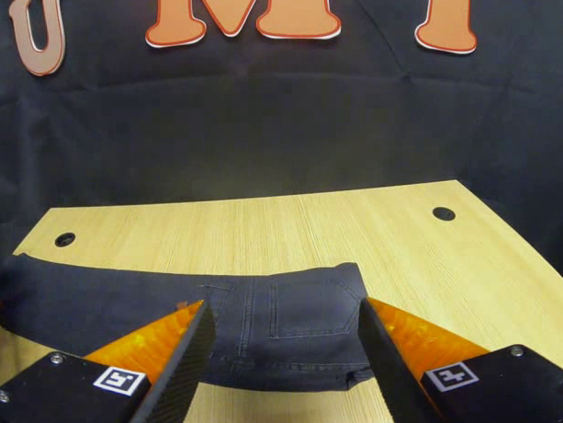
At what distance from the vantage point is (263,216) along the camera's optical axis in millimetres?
634

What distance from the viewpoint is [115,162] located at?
60.7 cm

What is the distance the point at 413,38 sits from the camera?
43.4 centimetres

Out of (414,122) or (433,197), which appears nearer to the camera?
(414,122)

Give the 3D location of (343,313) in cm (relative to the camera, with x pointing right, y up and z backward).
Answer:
(8.2, -15.7, -37.1)

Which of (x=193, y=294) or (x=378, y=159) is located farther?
(x=378, y=159)

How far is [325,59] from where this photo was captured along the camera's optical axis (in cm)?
47.2

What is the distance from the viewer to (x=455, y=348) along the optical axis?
9.1 cm

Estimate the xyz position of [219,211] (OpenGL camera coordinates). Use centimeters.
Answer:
(-14.2, 0.0, -66.0)

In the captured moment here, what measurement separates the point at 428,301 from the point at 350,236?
0.213 metres

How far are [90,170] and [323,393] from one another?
71.7cm

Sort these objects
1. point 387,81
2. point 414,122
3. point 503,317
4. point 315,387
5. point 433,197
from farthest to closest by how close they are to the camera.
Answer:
point 433,197 > point 414,122 > point 387,81 > point 503,317 > point 315,387

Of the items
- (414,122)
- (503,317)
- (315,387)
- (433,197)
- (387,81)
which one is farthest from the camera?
(433,197)

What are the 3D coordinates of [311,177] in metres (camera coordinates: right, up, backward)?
(0.070, 0.089, -0.666)

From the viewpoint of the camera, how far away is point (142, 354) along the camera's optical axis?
3.79 inches

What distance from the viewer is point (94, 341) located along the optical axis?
0.320 m

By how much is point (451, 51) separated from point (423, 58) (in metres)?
0.073

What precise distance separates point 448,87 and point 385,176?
0.285 metres

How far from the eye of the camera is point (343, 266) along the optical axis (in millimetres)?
458

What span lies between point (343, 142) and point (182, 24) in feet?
1.405

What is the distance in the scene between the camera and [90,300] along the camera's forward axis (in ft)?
1.289

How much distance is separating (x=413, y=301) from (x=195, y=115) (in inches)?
21.74

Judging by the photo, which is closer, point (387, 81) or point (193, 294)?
point (193, 294)
